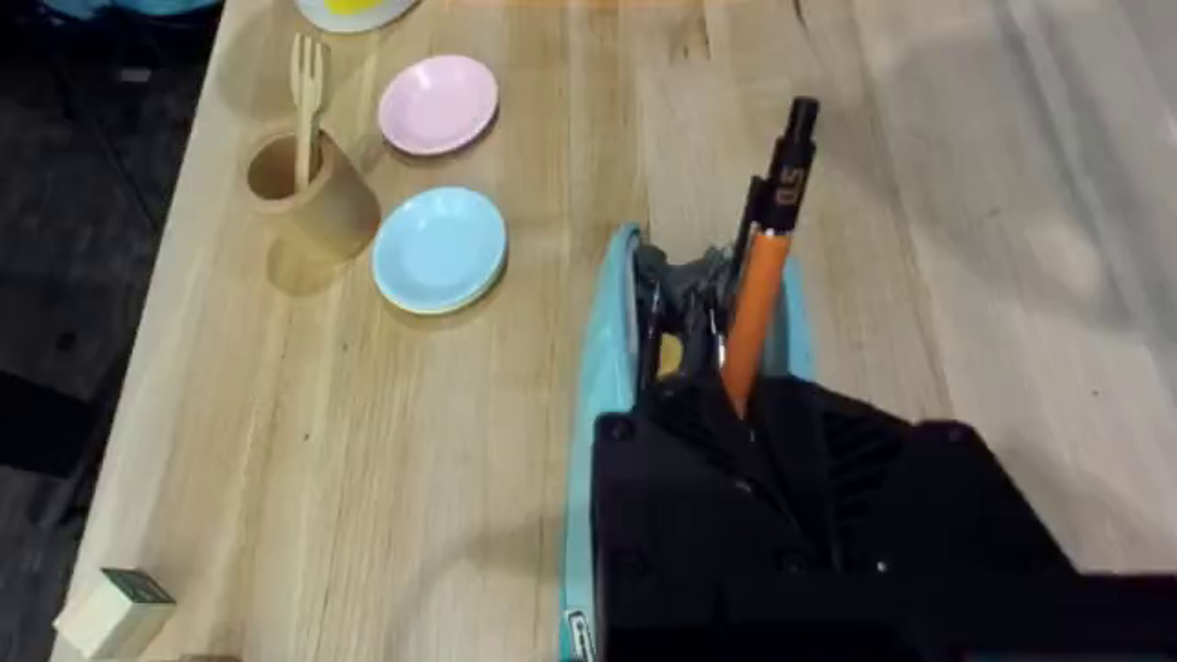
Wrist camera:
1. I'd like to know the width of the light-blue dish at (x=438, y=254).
7.7 centimeters.
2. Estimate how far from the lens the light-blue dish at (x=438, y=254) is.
38.5 centimeters.
